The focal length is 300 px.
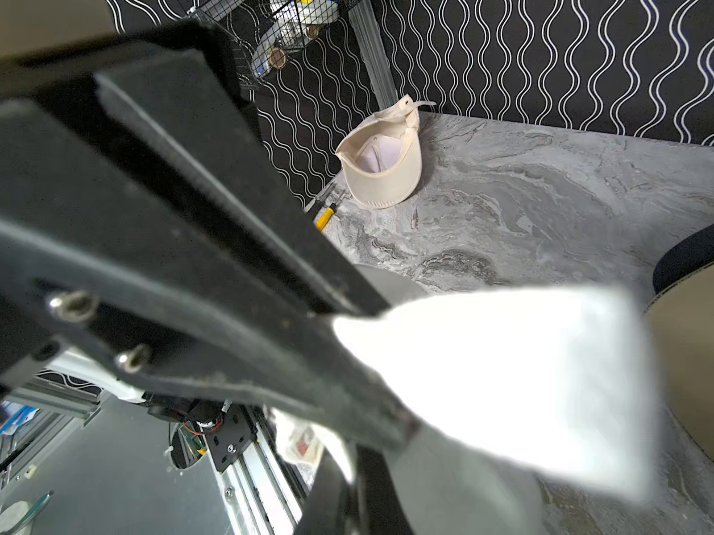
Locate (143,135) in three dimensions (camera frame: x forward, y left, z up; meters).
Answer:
(0.057, 0.041, 0.024)

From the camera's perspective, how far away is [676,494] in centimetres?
27.6

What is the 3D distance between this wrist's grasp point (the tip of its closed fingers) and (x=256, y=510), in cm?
42.4

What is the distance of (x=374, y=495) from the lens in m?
0.064

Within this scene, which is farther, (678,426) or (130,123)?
(678,426)

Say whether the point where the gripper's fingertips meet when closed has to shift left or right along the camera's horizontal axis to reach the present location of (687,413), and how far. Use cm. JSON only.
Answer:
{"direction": "right", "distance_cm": 31.9}

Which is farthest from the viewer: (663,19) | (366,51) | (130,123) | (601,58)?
(366,51)

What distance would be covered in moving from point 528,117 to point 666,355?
0.483 m

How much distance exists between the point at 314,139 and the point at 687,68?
2.209 feet

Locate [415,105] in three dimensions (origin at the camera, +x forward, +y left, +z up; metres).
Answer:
(0.687, -0.135, 0.350)

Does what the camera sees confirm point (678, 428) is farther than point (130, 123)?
Yes

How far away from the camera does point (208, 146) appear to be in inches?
2.37

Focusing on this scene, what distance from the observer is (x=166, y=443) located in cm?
51.7

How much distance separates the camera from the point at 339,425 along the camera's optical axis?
71mm

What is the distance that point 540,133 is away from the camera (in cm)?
57.7

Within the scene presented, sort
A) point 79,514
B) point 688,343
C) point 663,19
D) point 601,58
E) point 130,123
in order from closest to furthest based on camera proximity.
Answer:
point 130,123, point 688,343, point 663,19, point 601,58, point 79,514

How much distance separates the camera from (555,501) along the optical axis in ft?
0.991

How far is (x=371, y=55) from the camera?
770 millimetres

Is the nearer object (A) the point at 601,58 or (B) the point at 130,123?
(B) the point at 130,123

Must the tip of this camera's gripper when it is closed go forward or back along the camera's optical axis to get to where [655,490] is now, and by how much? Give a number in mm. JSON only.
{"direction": "forward", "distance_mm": 185}

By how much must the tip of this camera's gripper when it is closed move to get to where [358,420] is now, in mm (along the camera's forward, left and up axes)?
(-25, -1, 15)

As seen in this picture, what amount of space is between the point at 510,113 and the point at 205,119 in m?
0.734

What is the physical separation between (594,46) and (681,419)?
49.6 cm

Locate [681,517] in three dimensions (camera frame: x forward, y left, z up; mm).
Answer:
(267, -282, -203)

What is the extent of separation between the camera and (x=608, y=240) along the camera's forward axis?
0.417 metres

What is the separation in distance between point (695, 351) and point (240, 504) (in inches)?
21.74

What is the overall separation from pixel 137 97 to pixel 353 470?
0.278ft
